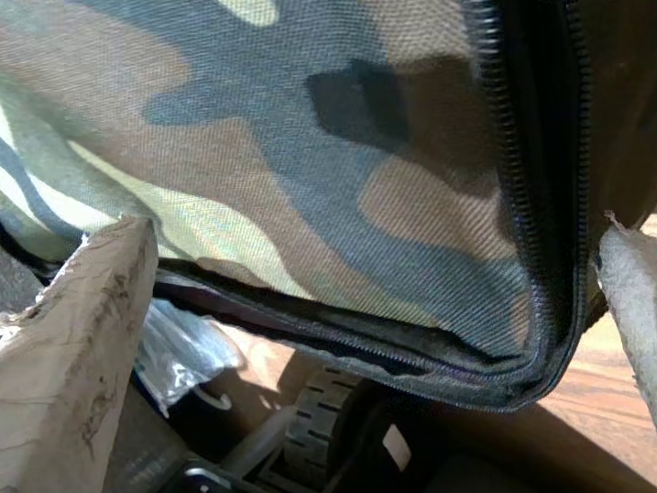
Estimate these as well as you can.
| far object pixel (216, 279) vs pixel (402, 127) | pixel (216, 279) |
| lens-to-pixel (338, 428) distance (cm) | 51.4 |
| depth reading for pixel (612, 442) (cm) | 42.9 |
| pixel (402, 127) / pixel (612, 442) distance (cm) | 39.2 |
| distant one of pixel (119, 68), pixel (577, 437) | pixel (577, 437) |
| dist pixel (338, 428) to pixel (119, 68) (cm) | 40.4 |
